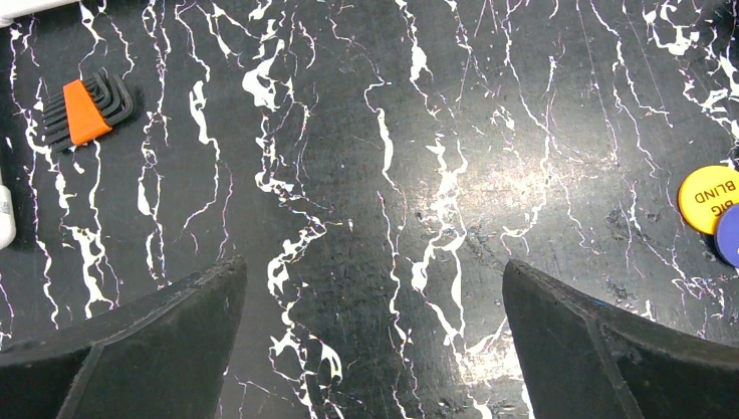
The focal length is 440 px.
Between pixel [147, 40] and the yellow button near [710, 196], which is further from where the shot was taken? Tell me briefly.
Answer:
Pixel [147, 40], by depth.
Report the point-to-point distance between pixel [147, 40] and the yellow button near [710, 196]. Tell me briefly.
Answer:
~448 millimetres
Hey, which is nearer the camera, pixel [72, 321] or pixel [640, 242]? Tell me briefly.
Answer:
Looks like pixel [640, 242].
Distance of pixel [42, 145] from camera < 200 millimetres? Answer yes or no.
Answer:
no
